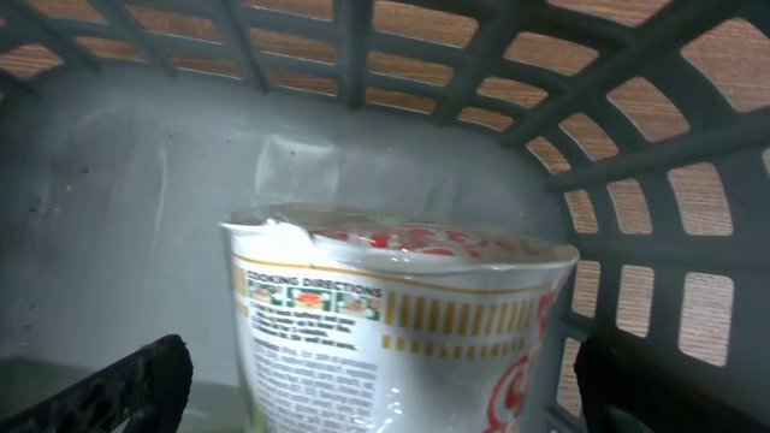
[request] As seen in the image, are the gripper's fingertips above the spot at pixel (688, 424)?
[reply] Yes.
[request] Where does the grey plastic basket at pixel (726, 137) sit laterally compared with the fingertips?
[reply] The sideways correction needed to align the end effector with the grey plastic basket is 0.075 meters to the right.
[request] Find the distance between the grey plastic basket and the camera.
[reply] The camera is separated from the grey plastic basket by 0.085 meters.
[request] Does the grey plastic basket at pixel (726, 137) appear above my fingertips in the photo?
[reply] Yes.
